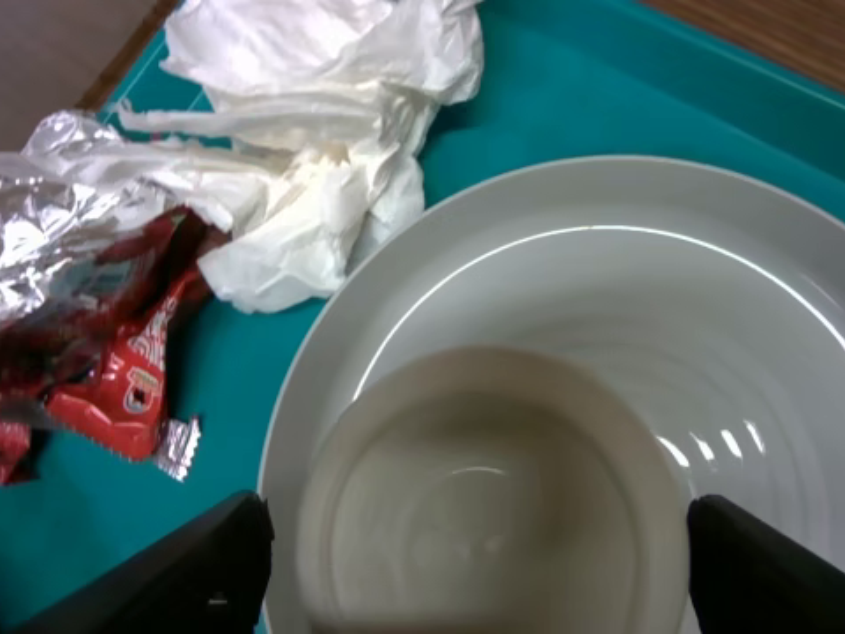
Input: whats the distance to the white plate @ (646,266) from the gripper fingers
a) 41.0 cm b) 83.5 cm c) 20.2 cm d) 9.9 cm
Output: d
